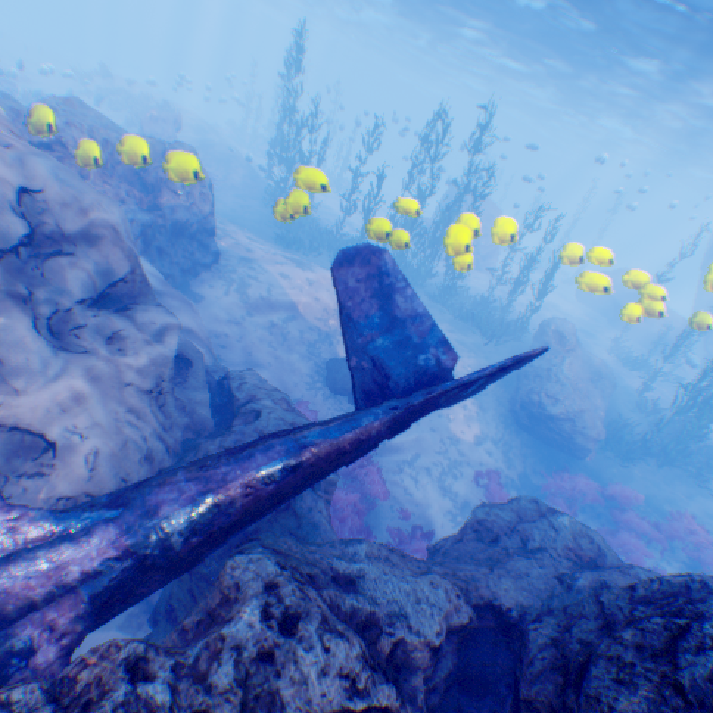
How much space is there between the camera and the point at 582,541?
638 centimetres

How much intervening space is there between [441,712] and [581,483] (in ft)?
42.0

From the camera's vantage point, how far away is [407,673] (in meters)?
3.96

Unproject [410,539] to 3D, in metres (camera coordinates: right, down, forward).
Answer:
(1.31, 4.41, 11.05)

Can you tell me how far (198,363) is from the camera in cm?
869

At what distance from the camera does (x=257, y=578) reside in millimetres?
3874

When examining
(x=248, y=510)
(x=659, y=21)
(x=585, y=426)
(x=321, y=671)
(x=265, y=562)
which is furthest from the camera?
(x=659, y=21)

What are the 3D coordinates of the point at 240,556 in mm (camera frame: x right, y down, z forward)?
(-1008, 1763, 4106)

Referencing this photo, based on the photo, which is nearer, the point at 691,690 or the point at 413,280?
the point at 691,690

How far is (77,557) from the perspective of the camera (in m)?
4.17

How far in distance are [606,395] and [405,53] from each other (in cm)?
4400

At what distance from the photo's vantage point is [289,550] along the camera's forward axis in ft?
15.4

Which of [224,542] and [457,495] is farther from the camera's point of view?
[457,495]

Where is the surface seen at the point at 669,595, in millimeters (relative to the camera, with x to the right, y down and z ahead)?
(2607, 1997, 3731)

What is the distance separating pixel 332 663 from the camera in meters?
3.39

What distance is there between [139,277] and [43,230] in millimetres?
1333

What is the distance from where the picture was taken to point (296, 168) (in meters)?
8.14

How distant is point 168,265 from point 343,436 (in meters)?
9.53

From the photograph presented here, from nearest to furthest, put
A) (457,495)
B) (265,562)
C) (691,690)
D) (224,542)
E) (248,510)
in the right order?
1. (691,690)
2. (265,562)
3. (248,510)
4. (224,542)
5. (457,495)

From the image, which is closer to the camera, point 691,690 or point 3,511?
point 691,690

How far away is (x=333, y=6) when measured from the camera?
135 feet

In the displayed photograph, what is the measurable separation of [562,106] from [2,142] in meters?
45.5

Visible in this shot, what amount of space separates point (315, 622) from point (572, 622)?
2.25m
